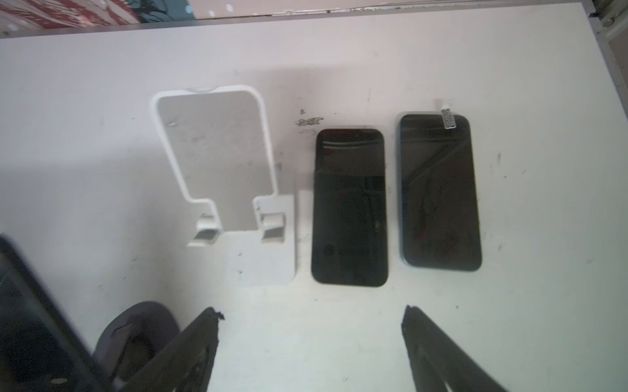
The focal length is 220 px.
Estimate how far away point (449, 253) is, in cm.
20.1
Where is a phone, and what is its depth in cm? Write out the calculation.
Location: (350, 238)
Opposite edges: (349, 129), (349, 284)
Span in pixels = 284 - 129 = 155 px
Actual span ~ 14.6 cm
Distance = focal length * actual span / span in pixels = 220 * 14.6 / 155 = 20.7 cm
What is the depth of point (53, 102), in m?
0.280
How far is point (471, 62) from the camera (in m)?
0.258
